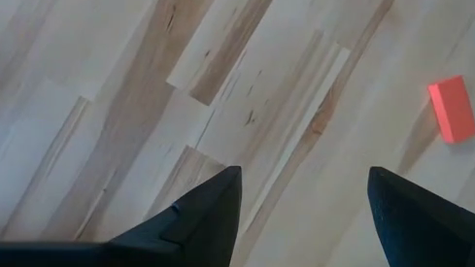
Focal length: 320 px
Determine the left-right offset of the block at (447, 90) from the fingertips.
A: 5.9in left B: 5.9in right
B: 5.9in right
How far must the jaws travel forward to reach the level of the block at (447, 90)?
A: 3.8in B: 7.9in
B: 7.9in
